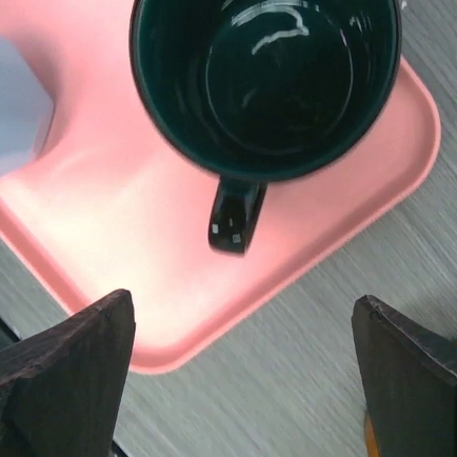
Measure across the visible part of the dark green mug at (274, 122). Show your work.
Real size ≈ 7.3 cm
Opposite edges: (154, 122), (373, 122)
Apparent size = 373 - 154 = 219 px
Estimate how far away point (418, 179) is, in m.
0.220
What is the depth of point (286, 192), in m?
0.241
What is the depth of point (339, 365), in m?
0.261
